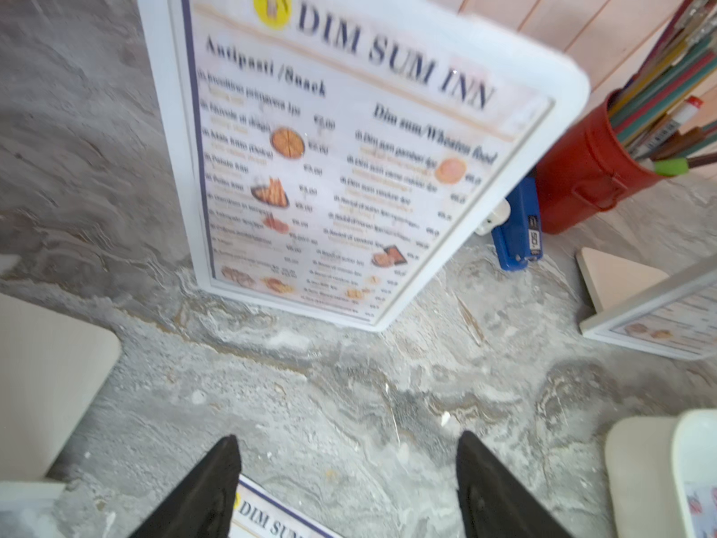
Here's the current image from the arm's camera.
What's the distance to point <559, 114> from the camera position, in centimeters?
The camera is 11.8 cm from point <559, 114>.
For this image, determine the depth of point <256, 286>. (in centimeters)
I'd estimate 23.7 cm.
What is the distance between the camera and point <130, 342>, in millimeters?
I'd estimate 227 mm.
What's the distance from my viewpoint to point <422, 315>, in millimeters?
Somewhere near 302 mm.
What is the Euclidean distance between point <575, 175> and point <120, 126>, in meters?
Straight line: 0.442 m.
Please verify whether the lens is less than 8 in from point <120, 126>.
no
